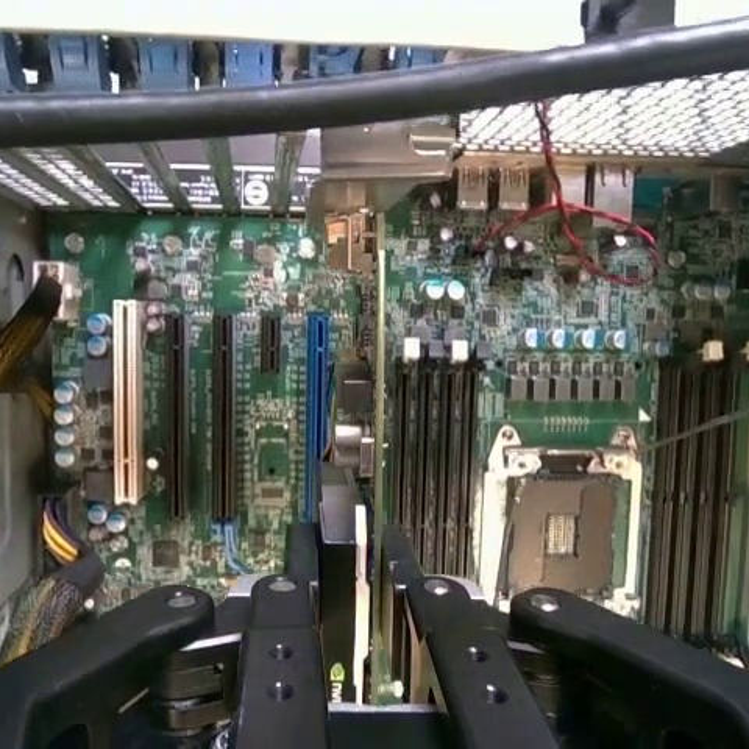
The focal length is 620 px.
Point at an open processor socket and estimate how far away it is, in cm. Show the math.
Pixel: (560, 531)
Edges: (475, 518), (640, 522)
Size in the image = sqrt((640 - 475)^2 + (522 - 518)^2) = 165 px
Physical size ≈ 8.0 cm
Depth = focal length * physical size / size in the image = 620 * 8.0 / 165 = 30.1 cm
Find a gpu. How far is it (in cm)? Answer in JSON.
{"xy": [340, 624], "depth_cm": 13.5}
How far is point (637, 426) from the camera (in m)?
0.29
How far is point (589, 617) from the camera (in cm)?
9.9
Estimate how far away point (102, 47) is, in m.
0.14
